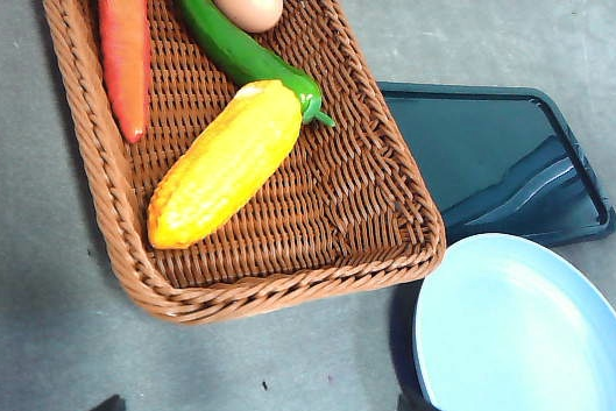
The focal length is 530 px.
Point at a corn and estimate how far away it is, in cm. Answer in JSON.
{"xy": [243, 146], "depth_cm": 29.8}
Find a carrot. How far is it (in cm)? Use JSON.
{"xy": [124, 23], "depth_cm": 31.3}
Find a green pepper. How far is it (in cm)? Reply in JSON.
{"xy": [246, 61], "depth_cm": 35.6}
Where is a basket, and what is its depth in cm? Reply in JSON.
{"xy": [344, 220], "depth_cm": 35.3}
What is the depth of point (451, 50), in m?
0.519
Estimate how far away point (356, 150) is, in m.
0.350
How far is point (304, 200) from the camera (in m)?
0.360
